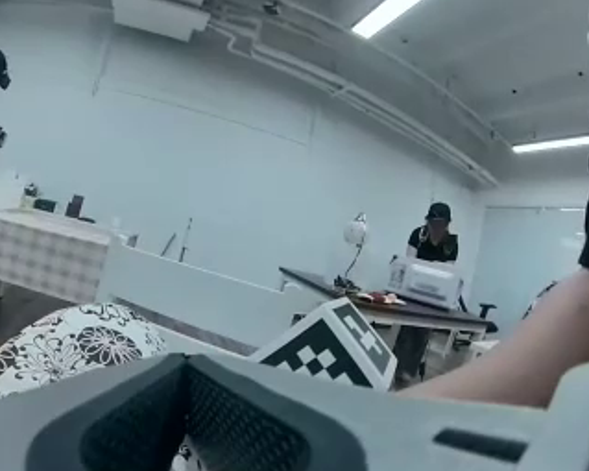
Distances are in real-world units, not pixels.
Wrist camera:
The vector from the spot at x=242, y=252 to the spot at x=21, y=290 has a length of two hundred thirty-two centimetres.
From the viewpoint of this photo, the spot at x=324, y=185 is three hundred sixty-four centimetres away.
The spot at x=324, y=185 and the spot at x=133, y=78 are two hundred sixty-two centimetres apart.
The distance from the spot at x=237, y=117 to the spot at x=185, y=176 is ninety-three centimetres.
From the lens, the spot at x=237, y=117 is about three hundred two centimetres away.
Comparing the spot at x=21, y=290 and the spot at x=202, y=196, the more distant object is the spot at x=202, y=196.
